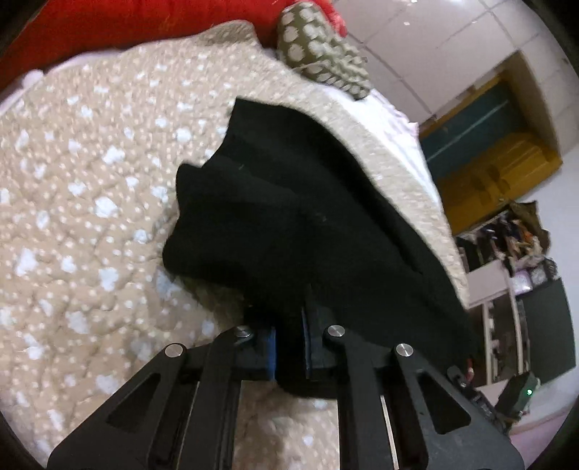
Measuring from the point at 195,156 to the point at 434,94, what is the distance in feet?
7.041

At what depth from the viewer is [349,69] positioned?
0.513 meters

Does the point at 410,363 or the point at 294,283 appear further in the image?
the point at 294,283

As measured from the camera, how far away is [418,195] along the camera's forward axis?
1.484ft

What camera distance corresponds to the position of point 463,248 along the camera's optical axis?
5.694 feet

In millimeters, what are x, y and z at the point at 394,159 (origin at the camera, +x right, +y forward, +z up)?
(258, 468, 185)

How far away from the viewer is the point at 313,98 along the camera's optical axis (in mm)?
352

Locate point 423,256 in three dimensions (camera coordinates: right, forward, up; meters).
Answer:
(0.166, 0.235, -0.024)

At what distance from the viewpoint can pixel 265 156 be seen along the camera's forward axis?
0.181m

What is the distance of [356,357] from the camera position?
0.064 m

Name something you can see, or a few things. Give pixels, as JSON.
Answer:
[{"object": "beige quilted bed cover", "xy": [91, 181]}]

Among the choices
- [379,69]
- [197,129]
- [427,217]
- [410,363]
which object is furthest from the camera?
[379,69]

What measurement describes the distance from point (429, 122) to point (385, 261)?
2.777 m

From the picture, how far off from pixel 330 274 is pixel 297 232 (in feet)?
0.119

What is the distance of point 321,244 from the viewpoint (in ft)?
0.479

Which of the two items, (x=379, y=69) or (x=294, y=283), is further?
(x=379, y=69)

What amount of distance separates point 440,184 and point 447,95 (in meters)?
1.712

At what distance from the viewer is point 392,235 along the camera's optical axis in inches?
8.90
